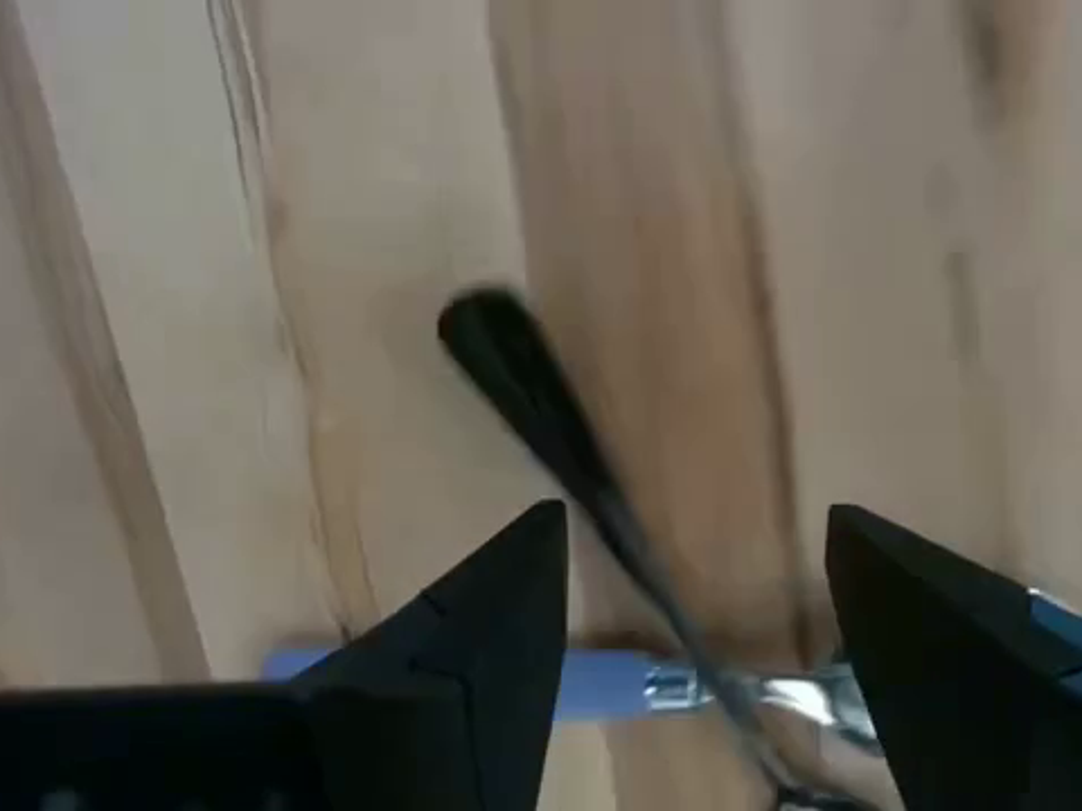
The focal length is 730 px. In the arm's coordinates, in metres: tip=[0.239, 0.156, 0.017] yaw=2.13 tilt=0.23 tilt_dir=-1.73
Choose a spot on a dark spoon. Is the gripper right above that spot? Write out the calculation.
Dark spoon: at (566, 451)
Where the gripper would land: (732, 472)
Gap right in the picture ≈ -0.031 m
Gap up in the picture ≈ 0.003 m
Picture right, in the arm's axes = (cos(yaw), sin(yaw)) = (cos(2.13), sin(2.13)) = (-0.531, 0.848)
Picture up, in the arm's axes = (-sin(yaw), cos(yaw)) = (-0.848, -0.531)
Move = gap right × picture right + gap up × picture up = -0.031 × (-0.531, 0.848) + 0.003 × (-0.848, -0.531) = (0.014, -0.028) m
Goal = tip + move = (0.239, 0.156) + (0.014, -0.028) = (0.253, 0.128) m
Length of the move = √(0.014² + (-0.028)²) = 0.031 m
Lined up (within 0.02 m)? 0.031 ≥ 0.02, so no
